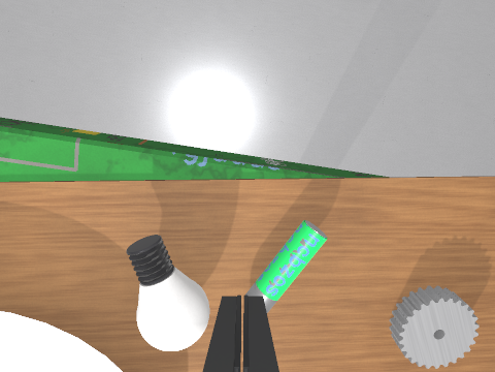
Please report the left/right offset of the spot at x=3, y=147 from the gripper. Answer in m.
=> 0.11 metres left, more or less.
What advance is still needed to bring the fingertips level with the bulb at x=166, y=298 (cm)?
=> Approximately 2 centimetres.
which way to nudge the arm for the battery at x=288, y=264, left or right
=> The answer is right.
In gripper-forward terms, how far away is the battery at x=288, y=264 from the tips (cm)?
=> 4 centimetres ahead.
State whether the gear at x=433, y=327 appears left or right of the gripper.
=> Easy: right.
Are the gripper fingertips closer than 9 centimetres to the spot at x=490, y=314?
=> no
